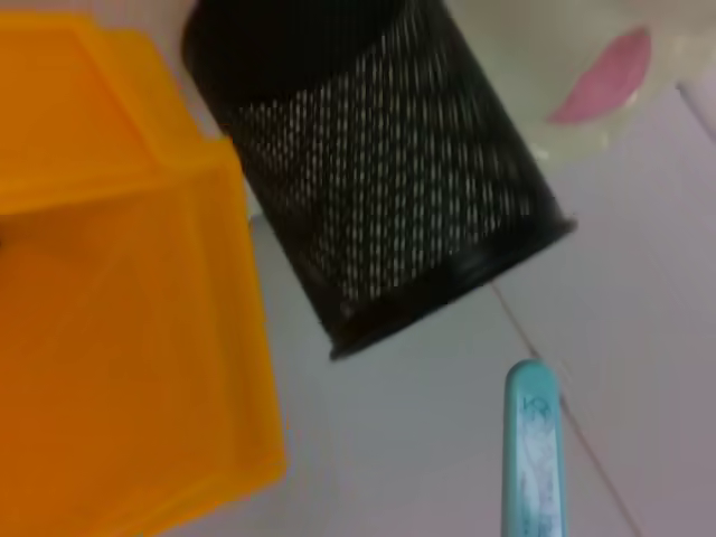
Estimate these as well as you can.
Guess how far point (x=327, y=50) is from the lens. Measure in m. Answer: The camera is 0.180 m from point (x=327, y=50).
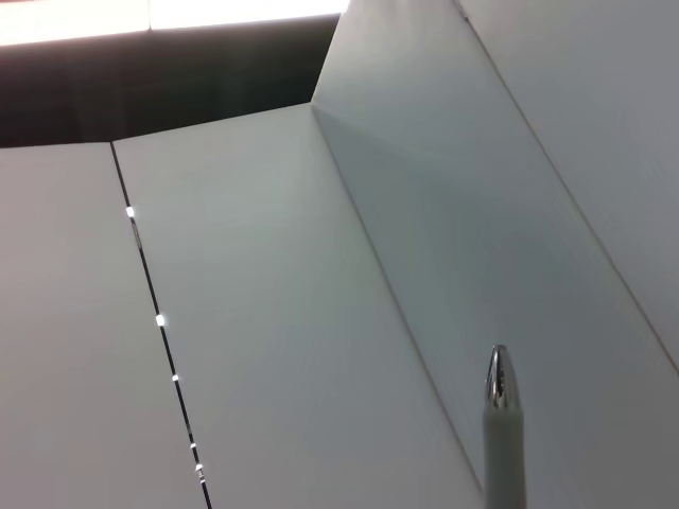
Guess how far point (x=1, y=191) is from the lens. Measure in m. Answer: The camera is 1.012 m from point (x=1, y=191).
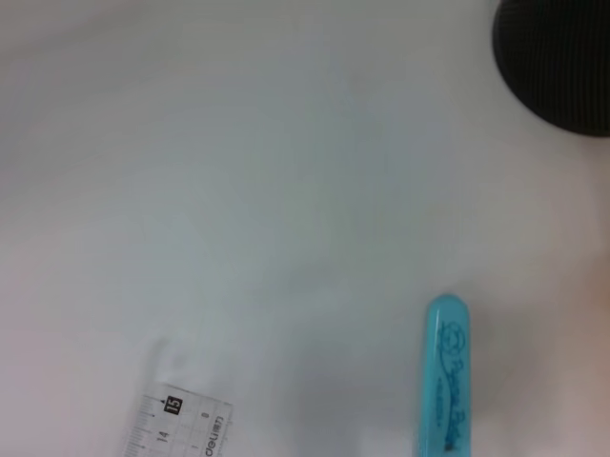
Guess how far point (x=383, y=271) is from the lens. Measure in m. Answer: The camera is 0.214 m from point (x=383, y=271).
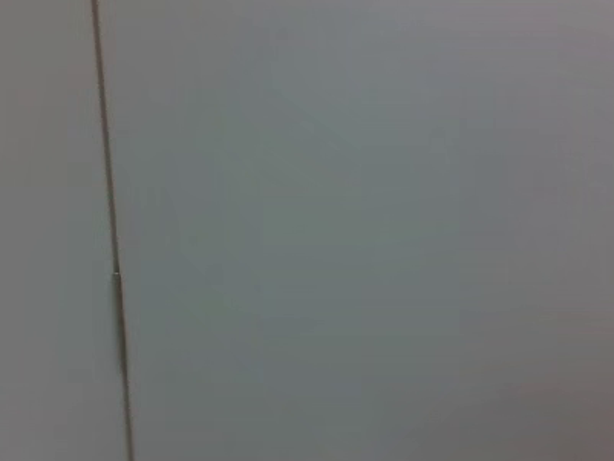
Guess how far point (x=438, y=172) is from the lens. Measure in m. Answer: The camera is 0.343 m from point (x=438, y=172).
